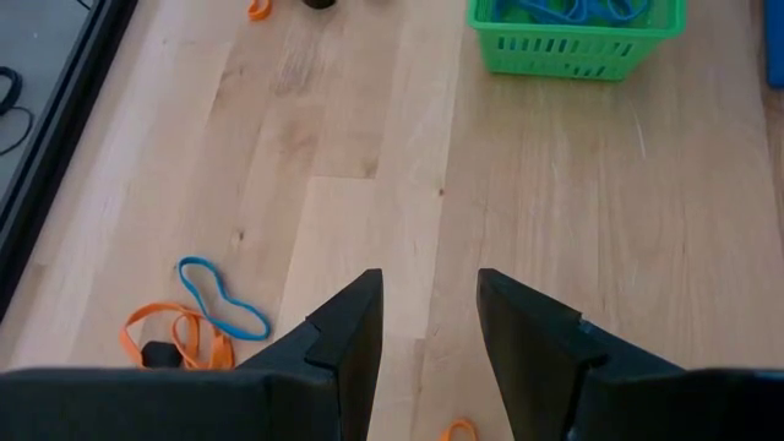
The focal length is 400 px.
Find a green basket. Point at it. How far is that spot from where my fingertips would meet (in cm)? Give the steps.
Where the fingertips would meet: pixel (431, 293), depth: about 11.0 cm
Green basket: pixel (589, 53), depth: about 23.1 cm
Forward = object depth - fingertip depth = 23.1 - 11.0 = 12.1 cm
Right of the fingertips: about 10.4 cm
Down from the fingertips: about -11.9 cm
Total distance = sqrt(forward^2 + right^2 + down^2) = sqrt(12.1^2 + 10.4^2 + (-11.9)^2) = 19.9 cm
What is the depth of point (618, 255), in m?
0.229
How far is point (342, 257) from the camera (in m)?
0.255
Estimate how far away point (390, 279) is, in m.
0.246
